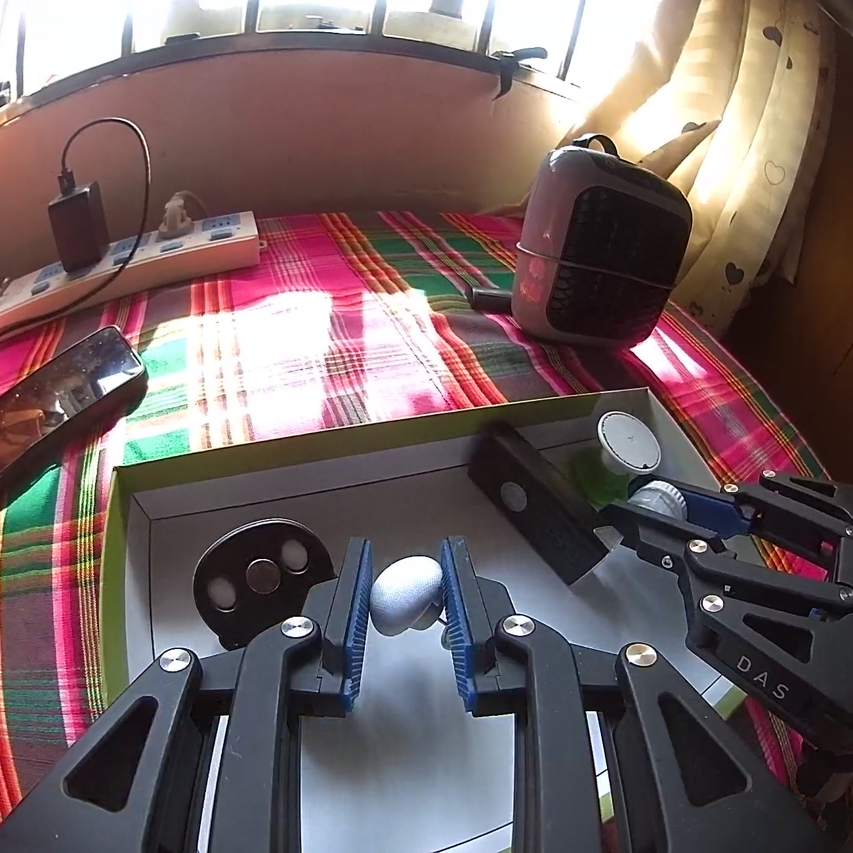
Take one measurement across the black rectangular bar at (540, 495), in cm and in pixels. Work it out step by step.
Real size ~ 2.8 cm
Opposite edges: (510, 523), (563, 475)
Apparent size = sqrt((563 - 510)**2 + (523 - 475)**2) = 72 px
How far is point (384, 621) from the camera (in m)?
0.102
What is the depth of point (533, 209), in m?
0.198
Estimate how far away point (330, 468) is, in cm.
14.8
